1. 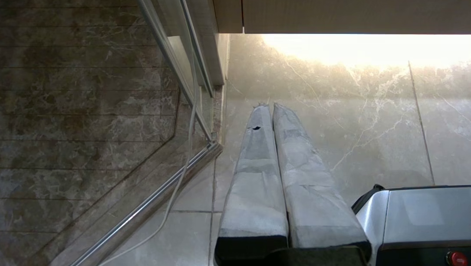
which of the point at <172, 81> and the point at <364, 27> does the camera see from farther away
the point at <172, 81>

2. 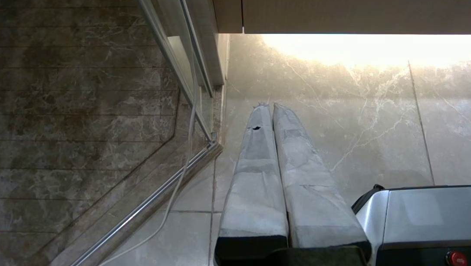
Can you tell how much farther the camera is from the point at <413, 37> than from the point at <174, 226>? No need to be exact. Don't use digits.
one hundred sixty millimetres

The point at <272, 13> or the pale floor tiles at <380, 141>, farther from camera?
the pale floor tiles at <380, 141>

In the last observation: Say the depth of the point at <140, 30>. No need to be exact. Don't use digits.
nine hundred thirty-two millimetres

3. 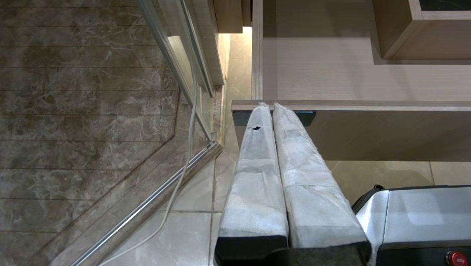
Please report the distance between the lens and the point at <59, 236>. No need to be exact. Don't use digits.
seven hundred eighteen millimetres

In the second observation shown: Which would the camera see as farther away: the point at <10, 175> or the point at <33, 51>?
the point at <33, 51>

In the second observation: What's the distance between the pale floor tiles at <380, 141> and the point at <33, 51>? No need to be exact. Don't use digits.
one thousand ninety-three millimetres

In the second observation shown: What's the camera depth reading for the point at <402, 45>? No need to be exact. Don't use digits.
eight hundred eighty-two millimetres

